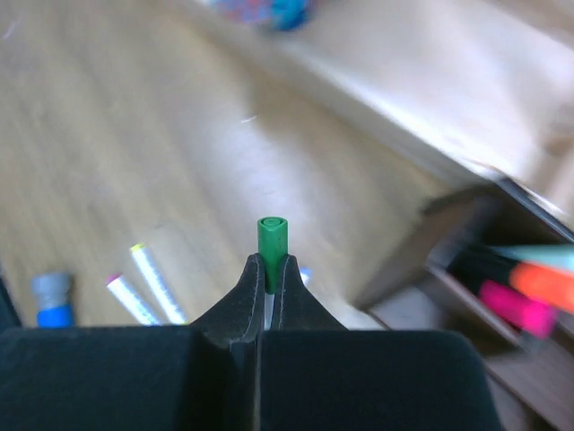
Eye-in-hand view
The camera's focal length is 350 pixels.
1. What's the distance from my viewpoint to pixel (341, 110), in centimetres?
38.5 cm
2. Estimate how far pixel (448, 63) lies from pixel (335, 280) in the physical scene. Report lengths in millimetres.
273 mm
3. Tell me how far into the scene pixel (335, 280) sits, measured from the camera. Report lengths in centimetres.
35.9 cm
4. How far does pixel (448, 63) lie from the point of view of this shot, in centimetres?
39.1 cm
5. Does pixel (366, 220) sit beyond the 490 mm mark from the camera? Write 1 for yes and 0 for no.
0
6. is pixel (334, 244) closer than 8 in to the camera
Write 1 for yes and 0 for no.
0
